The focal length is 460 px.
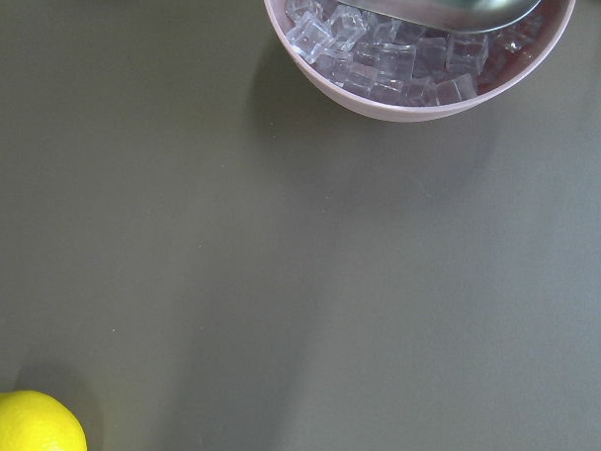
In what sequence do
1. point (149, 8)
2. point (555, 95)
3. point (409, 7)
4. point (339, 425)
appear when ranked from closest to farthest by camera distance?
point (409, 7) < point (339, 425) < point (555, 95) < point (149, 8)

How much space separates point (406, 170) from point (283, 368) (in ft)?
0.60

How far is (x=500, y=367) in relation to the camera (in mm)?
339

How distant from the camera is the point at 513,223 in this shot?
0.35 meters

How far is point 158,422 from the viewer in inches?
13.78

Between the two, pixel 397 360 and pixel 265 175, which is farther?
pixel 265 175

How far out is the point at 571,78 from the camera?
0.36 metres

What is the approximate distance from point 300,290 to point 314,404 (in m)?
0.09

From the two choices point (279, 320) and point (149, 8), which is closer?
point (279, 320)

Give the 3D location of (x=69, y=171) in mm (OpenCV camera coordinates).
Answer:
(-193, -45, 381)

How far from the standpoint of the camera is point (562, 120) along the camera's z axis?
360 millimetres

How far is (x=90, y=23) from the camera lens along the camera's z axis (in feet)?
1.31

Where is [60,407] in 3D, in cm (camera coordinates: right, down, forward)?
(-17.5, 13.4, 33.5)

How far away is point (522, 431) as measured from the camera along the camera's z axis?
1.089 feet

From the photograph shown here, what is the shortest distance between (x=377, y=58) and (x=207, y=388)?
0.900 ft

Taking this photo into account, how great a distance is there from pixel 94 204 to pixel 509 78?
1.064 ft

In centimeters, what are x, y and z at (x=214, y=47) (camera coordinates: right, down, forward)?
(-7.3, -15.1, 38.8)

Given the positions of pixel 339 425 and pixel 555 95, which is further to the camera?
pixel 555 95

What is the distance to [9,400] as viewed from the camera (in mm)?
318

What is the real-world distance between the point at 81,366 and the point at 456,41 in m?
0.37

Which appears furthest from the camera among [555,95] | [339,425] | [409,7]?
[555,95]

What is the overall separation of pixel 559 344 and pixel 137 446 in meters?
0.33

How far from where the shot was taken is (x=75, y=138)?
385mm
